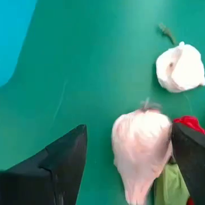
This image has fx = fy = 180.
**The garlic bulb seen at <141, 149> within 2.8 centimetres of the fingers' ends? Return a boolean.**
True

